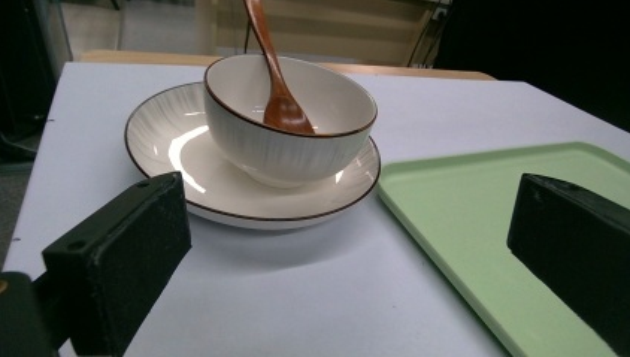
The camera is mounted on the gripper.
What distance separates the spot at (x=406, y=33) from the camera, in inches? 71.1 in or so.
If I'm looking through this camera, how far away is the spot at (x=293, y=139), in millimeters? About 171 mm from the camera.
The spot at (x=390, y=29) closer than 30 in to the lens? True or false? False.
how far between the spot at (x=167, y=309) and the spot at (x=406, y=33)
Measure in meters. The distance is about 1.958 m.
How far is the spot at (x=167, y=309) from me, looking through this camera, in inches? 6.3 in from the camera.
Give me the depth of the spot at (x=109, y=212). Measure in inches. Its depth is about 2.6 in.
